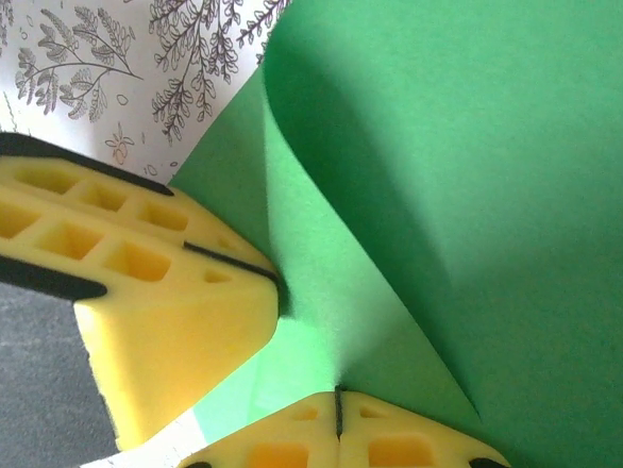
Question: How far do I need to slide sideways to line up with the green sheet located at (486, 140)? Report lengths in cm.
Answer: 2.1 to the right

